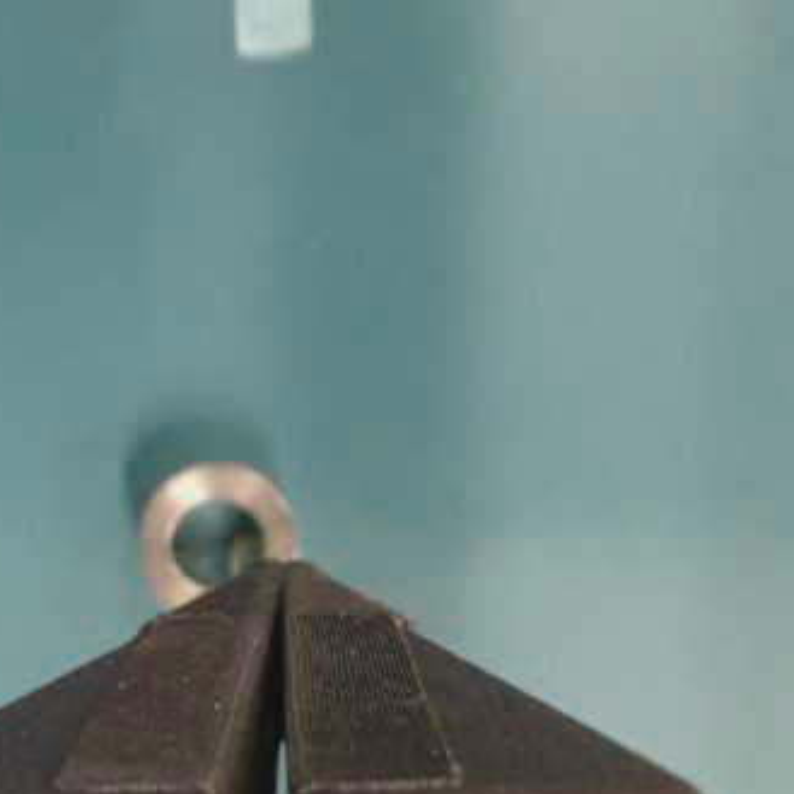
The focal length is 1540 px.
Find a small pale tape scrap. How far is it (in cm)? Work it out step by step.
Location: (271, 13)
Edge pixels: (232, 10), (314, 10)
Apparent span = 314 - 232 = 82 px
Physical span ≈ 1.2 cm
Distance from the camera = focal length × physical span / apparent span = 1540 × 1.2 / 82 = 22.5 cm
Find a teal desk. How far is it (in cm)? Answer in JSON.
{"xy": [739, 397], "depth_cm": 23.3}
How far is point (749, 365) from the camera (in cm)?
23.2
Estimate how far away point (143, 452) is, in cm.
23.2
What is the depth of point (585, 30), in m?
0.223
